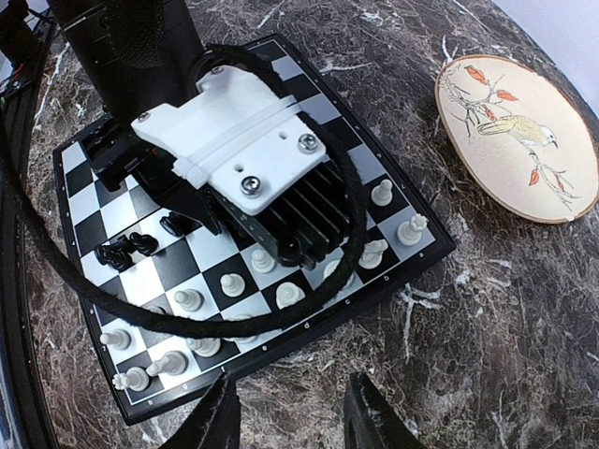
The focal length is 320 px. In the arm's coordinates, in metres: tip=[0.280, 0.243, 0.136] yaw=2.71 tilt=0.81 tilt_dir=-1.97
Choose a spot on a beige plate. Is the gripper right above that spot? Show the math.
Beige plate: pixel (520, 137)
Where the gripper would land: (298, 363)
Offset right in the image ≈ 0.222 m
Offset up in the image ≈ 0.184 m
Image right, in the arm's axes = (cos(yaw), sin(yaw)) = (cos(2.71), sin(2.71)) = (-0.908, 0.418)
Image up, in the arm's axes = (-sin(yaw), cos(yaw)) = (-0.418, -0.908)
Move = offset right × image right + offset up × image up = 0.222 × (-0.908, 0.418) + 0.184 × (-0.418, -0.908) = (-0.278, -0.074) m
New position = tip + move = (0.280, 0.243) + (-0.278, -0.074) = (0.002, 0.169) m
Length of the move = √((-0.278)² + (-0.074)²) = 0.288 m
Lined up (within 0.02 m)? 0.288 ≥ 0.02, so no
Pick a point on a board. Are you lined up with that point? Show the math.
Board: pixel (192, 261)
Where the gripper would land: (298, 363)
Offset right in the image ≈ -0.076 m
Offset up in the image ≈ 0.071 m
Image right, in the arm's axes = (cos(yaw), sin(yaw)) = (cos(2.71), sin(2.71)) = (-0.908, 0.418)
Image up, in the arm's axes = (-sin(yaw), cos(yaw)) = (-0.418, -0.908)
Move = offset right × image right + offset up × image up = -0.076 × (-0.908, 0.418) + 0.071 × (-0.418, -0.908) = (0.039, -0.096) m
New position = tip + move = (0.280, 0.243) + (0.039, -0.096) = (0.319, 0.147) m
Length of the move = √(0.039² + (-0.096)²) = 0.104 m
Lined up (within 0.02 m)? 0.104 ≥ 0.02, so no
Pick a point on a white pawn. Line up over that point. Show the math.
White pawn: pixel (410, 229)
Where the gripper would land: (298, 363)
Offset right in the image ≈ 0.080 m
Offset up in the image ≈ 0.087 m
Image right, in the arm's axes = (cos(yaw), sin(yaw)) = (cos(2.71), sin(2.71)) = (-0.908, 0.418)
Image up, in the arm's axes = (-sin(yaw), cos(yaw)) = (-0.418, -0.908)
Move = offset right × image right + offset up × image up = 0.080 × (-0.908, 0.418) + 0.087 × (-0.418, -0.908) = (-0.109, -0.046) m
New position = tip + move = (0.280, 0.243) + (-0.109, -0.046) = (0.171, 0.197) m
Length of the move = √((-0.109)² + (-0.046)²) = 0.118 m
Lined up before moving (within 0.02 m)? 0.118 ≥ 0.02, so no
